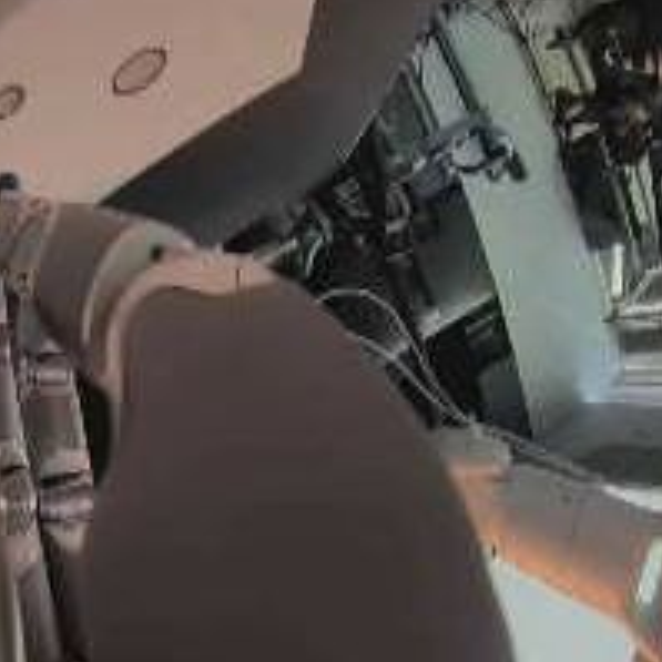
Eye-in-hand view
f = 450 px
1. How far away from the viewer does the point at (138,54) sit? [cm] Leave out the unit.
13.9
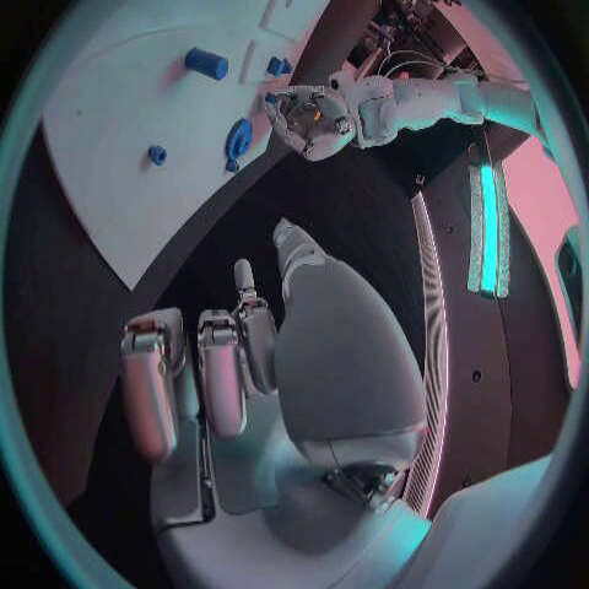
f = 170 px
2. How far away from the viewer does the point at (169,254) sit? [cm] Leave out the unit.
24.7
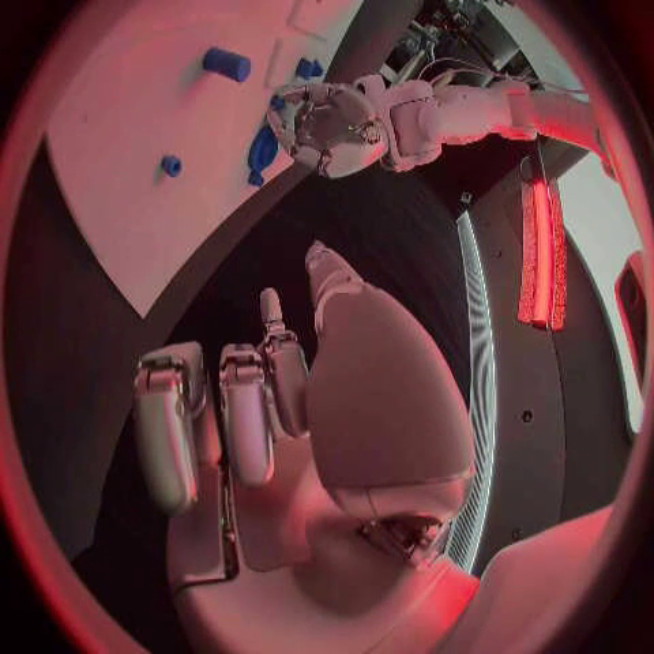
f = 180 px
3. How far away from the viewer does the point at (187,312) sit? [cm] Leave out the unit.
29.4
